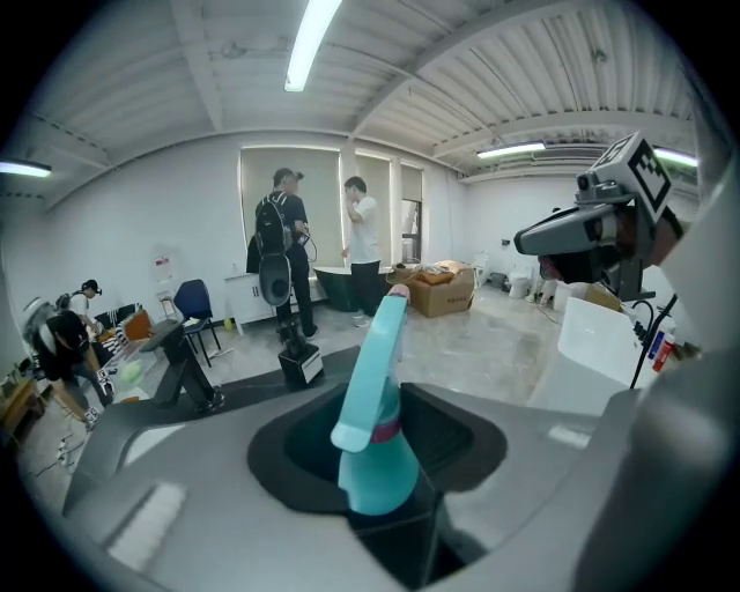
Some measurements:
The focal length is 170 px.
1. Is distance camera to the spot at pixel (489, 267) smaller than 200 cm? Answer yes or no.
no
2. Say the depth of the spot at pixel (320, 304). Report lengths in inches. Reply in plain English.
The camera is separated from the spot at pixel (320, 304) by 109.3 in.
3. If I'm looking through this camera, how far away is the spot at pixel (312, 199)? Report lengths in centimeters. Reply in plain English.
The range from the camera to the spot at pixel (312, 199) is 238.7 cm.
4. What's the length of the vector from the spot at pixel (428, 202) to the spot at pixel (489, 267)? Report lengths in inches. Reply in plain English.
Measured point to point, the spot at pixel (428, 202) and the spot at pixel (489, 267) are 80.9 in apart.
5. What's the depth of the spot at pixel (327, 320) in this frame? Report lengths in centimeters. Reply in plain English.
The camera is separated from the spot at pixel (327, 320) by 225.0 cm.
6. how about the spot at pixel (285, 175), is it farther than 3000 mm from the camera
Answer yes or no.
no
